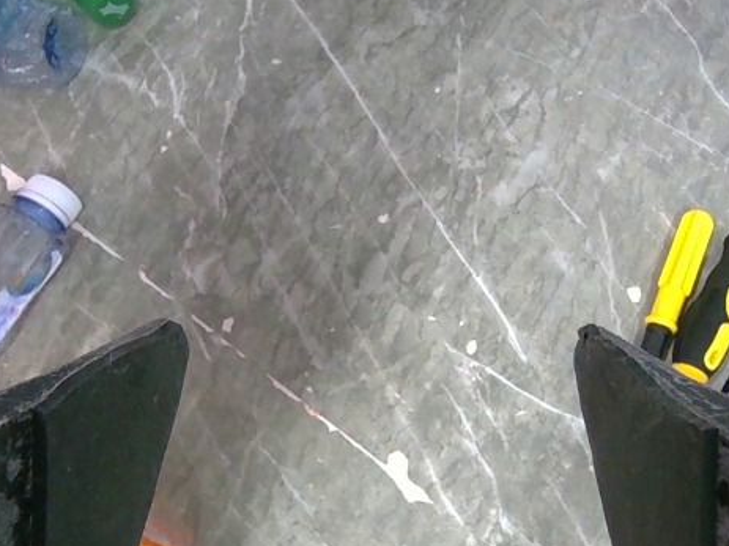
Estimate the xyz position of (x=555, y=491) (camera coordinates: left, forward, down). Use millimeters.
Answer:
(-106, 374, 122)

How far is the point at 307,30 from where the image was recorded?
1.501ft

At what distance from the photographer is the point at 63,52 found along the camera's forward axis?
1.412ft

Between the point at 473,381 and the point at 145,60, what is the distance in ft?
0.97

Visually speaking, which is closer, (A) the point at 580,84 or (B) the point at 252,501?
(B) the point at 252,501

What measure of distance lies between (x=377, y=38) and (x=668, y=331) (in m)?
0.27

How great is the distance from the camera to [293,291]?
1.334 feet

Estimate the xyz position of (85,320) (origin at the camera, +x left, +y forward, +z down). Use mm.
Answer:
(160, 402, 27)

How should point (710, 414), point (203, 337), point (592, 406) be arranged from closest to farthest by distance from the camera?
point (710, 414) → point (592, 406) → point (203, 337)

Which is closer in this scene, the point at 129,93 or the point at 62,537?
the point at 62,537

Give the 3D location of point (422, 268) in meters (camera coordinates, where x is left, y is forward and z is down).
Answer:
(-0.036, 0.411, -0.003)

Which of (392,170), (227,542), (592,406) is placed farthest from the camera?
(392,170)

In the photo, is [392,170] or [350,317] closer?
[350,317]

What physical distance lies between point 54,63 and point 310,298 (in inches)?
8.43

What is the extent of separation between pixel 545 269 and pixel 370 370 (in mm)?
123

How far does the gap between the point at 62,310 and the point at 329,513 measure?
7.58 inches

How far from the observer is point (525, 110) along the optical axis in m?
0.44

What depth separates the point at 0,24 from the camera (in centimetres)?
40.5

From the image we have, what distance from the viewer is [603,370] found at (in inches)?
4.98

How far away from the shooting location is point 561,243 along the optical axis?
41.5cm

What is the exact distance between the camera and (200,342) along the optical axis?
0.40 meters

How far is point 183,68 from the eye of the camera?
0.45m

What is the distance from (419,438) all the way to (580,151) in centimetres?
20.9
